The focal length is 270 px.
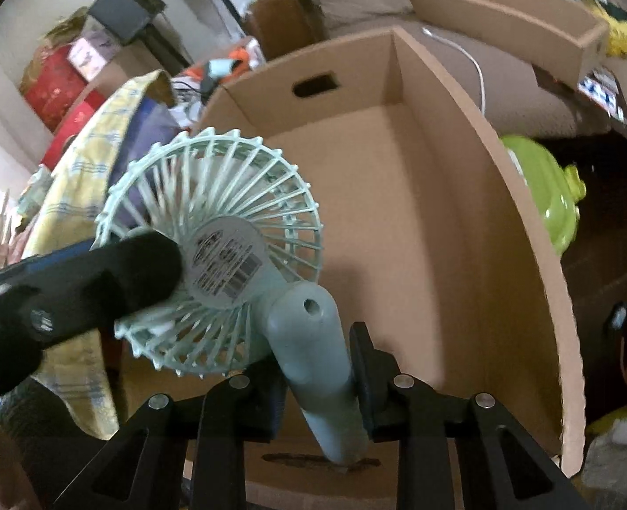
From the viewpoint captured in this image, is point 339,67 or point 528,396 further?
point 339,67

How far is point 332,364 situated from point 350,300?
140 mm

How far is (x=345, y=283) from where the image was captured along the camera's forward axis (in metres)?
0.227

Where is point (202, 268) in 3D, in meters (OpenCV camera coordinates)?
(-0.037, 0.004, 0.085)

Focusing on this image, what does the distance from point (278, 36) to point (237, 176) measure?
321 millimetres

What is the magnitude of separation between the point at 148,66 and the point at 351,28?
66.3 centimetres

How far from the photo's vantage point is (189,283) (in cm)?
8.3

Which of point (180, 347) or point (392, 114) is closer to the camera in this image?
point (180, 347)

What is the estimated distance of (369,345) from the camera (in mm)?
95

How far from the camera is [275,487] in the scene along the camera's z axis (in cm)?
8.1

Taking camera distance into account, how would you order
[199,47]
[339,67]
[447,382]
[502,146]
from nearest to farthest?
1. [502,146]
2. [447,382]
3. [339,67]
4. [199,47]

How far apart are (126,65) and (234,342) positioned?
90.9 centimetres

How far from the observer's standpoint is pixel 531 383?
83 mm

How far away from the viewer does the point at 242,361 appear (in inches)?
3.45

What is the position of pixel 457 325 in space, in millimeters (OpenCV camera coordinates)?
(105, 52, 174)

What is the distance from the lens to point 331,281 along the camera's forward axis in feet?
0.764

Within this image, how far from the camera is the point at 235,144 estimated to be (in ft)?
0.283

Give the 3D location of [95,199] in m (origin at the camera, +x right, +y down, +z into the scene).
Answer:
(-0.180, -0.046, 0.167)

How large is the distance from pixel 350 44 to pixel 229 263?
296 millimetres

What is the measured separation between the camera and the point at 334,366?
0.267 feet

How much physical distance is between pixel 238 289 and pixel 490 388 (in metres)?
0.178

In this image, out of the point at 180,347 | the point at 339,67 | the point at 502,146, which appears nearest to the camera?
the point at 180,347

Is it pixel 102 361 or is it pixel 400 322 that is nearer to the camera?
pixel 102 361
